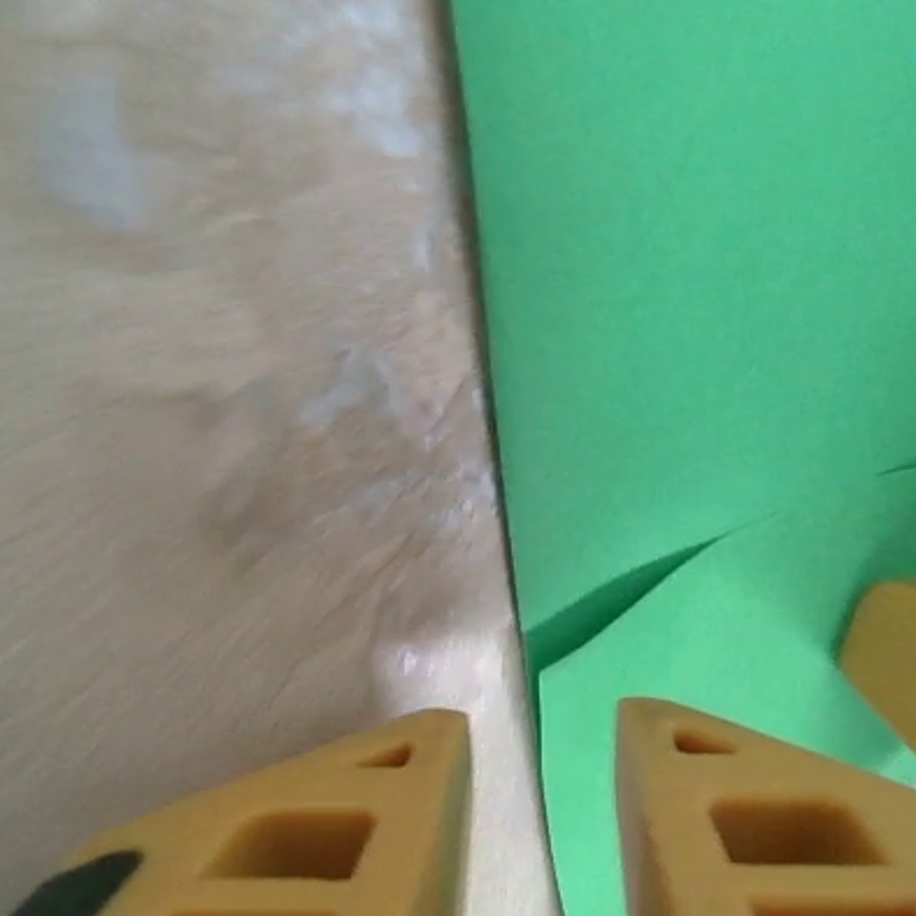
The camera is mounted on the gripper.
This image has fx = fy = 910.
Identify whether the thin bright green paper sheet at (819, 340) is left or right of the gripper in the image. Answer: right
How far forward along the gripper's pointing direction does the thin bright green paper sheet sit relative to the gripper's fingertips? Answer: 4.6 centimetres
